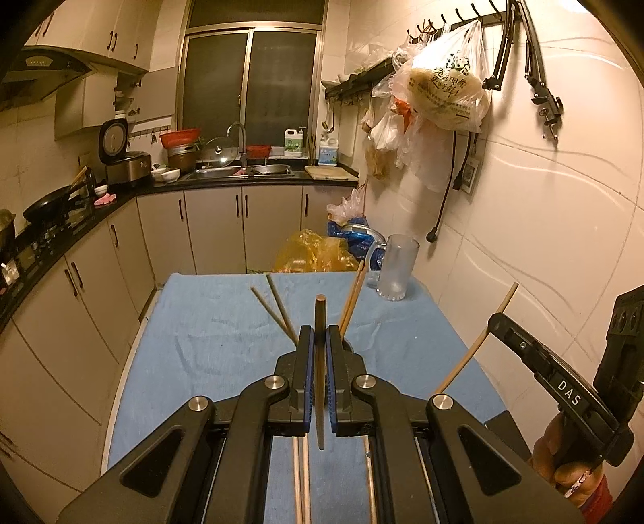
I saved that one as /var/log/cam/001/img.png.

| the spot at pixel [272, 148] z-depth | 72 inches |
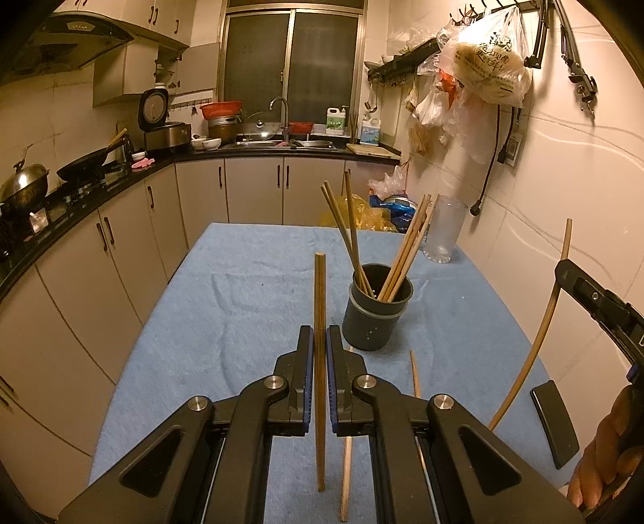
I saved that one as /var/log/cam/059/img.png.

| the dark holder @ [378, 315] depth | 12 inches |
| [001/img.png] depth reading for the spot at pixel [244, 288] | 24 inches |
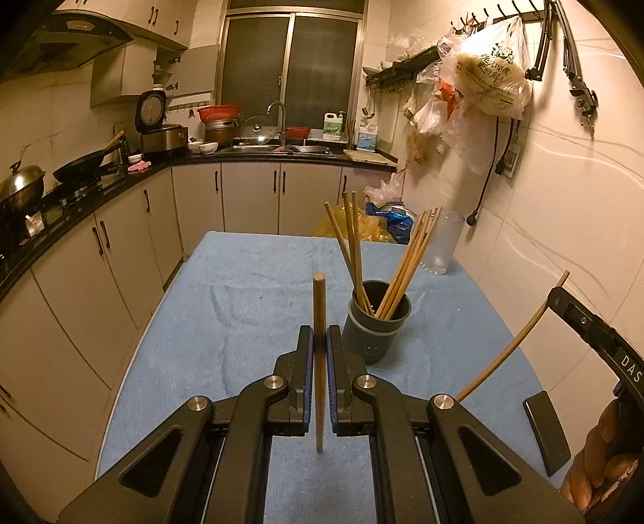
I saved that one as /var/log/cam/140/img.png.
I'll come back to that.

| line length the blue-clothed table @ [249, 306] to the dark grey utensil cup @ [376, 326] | 9 inches |
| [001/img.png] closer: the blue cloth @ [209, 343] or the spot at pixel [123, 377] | the blue cloth @ [209, 343] |
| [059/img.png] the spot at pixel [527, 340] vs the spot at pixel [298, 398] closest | the spot at pixel [298, 398] |
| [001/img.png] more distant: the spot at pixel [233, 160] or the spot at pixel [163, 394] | the spot at pixel [233, 160] |
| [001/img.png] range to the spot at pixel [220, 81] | 56 inches |
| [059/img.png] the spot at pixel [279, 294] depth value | 17 inches |
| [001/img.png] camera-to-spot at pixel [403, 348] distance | 19 inches |
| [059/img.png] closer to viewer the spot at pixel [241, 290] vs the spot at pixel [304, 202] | the spot at pixel [241, 290] |
